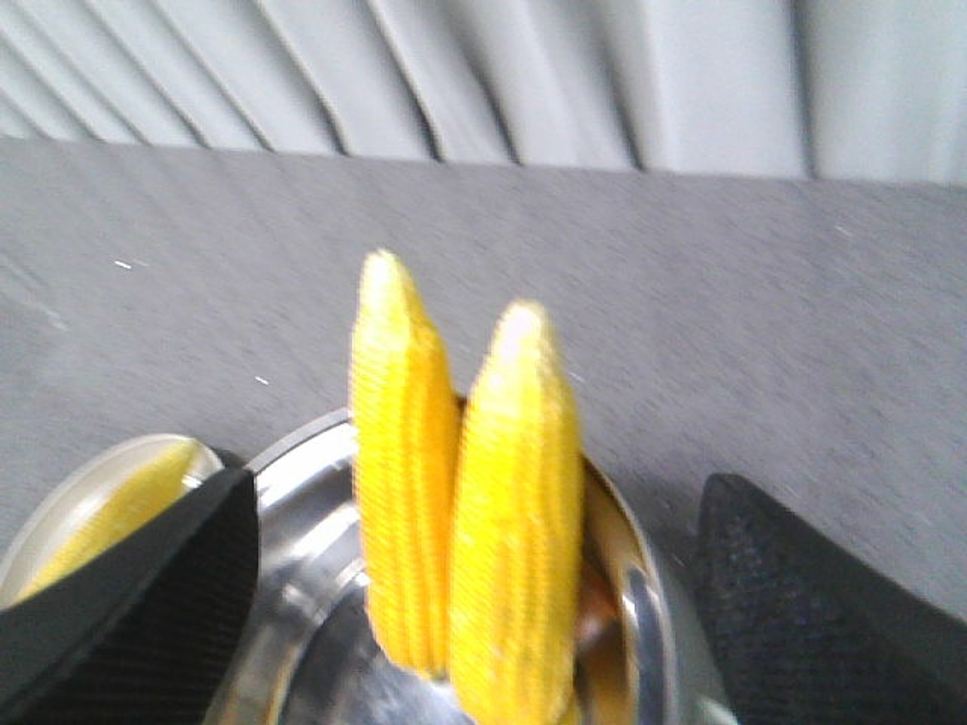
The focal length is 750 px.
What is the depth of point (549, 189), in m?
0.624
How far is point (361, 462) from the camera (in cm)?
30.6
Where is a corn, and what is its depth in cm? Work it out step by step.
Location: (404, 401)
Edges: (399, 264), (414, 670)
Span in the image = √((414 − 399)² + (670 − 264)²) = 406 px
Physical span ≈ 17.2 cm
Distance = focal length × physical span ÷ span in the image = 750 × 17.2 ÷ 406 = 31.8 cm
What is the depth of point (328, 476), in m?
0.359
